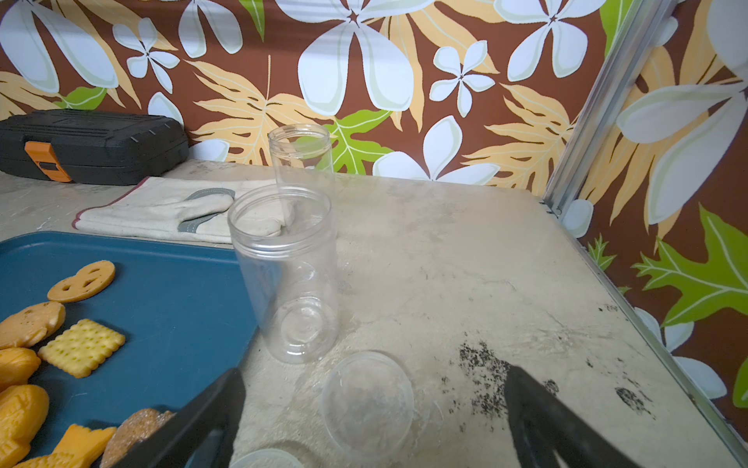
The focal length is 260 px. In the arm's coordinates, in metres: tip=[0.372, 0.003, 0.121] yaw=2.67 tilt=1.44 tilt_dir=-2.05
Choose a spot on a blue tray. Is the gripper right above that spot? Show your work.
Blue tray: at (175, 301)
Where the gripper would land: below the image
Gap right in the image ≈ -0.182 m
Gap up in the image ≈ 0.118 m
Image right, in the arm's axes = (cos(yaw), sin(yaw)) = (cos(2.67), sin(2.67)) = (-0.891, 0.454)
Image up, in the arm's axes = (-sin(yaw), cos(yaw)) = (-0.454, -0.891)
Move = gap right * image right + gap up * image up = -0.182 * (-0.891, 0.454) + 0.118 * (-0.454, -0.891) = (0.109, -0.188) m
Goal = tip + move = (0.372, 0.003) + (0.109, -0.188) = (0.481, -0.185) m
Distance to move = sqrt(0.109^2 + (-0.188)^2) = 0.217 m
Lined up (within 0.02 m)? 0.217 >= 0.02, so no
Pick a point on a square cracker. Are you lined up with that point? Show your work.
Square cracker: at (87, 343)
Where the gripper would land: below the image
Gap right in the image ≈ -0.216 m
Gap up in the image ≈ 0.069 m
Image right, in the arm's axes = (cos(yaw), sin(yaw)) = (cos(2.67), sin(2.67)) = (-0.891, 0.454)
Image up, in the arm's axes = (-sin(yaw), cos(yaw)) = (-0.454, -0.891)
Move = gap right * image right + gap up * image up = -0.216 * (-0.891, 0.454) + 0.069 * (-0.454, -0.891) = (0.161, -0.160) m
Goal = tip + move = (0.372, 0.003) + (0.161, -0.160) = (0.533, -0.157) m
Distance to move = sqrt(0.161^2 + (-0.160)^2) = 0.227 m
Lined up (within 0.02 m)? 0.227 >= 0.02, so no
